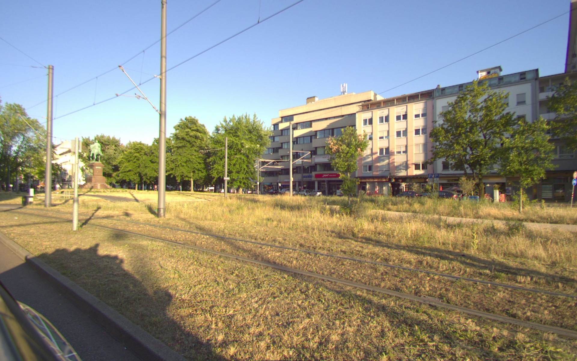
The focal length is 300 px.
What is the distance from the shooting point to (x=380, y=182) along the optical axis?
183 feet

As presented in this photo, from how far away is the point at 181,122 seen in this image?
65.6 m

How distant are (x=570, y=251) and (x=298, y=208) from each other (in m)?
14.5

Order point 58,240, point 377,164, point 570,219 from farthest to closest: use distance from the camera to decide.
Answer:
point 377,164, point 570,219, point 58,240

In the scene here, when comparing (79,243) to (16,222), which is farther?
(16,222)

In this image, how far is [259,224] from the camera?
40.6ft

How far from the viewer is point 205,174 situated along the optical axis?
6752 cm

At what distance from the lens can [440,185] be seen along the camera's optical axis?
49636 mm

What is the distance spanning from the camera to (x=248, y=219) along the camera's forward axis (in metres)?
15.3

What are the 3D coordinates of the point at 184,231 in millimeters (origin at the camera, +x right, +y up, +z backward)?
(-3646, -1848, -10979)

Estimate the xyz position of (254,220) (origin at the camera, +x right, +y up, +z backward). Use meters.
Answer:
(-1.36, -1.82, -13.63)

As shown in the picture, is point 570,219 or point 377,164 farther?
point 377,164

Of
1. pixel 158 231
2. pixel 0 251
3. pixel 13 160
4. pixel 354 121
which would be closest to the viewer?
pixel 0 251

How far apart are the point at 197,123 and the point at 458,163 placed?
49.5 m

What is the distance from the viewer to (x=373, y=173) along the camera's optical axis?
186ft

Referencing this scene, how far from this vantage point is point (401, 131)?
53.7 metres

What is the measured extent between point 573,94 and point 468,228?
32.6 meters

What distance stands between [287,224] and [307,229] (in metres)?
1.70

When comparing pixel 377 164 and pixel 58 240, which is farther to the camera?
pixel 377 164

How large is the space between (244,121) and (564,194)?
2112 inches

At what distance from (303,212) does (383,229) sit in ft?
23.5

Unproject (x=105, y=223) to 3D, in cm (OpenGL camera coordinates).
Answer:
(-800, -193, -1340)

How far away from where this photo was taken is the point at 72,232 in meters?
9.87
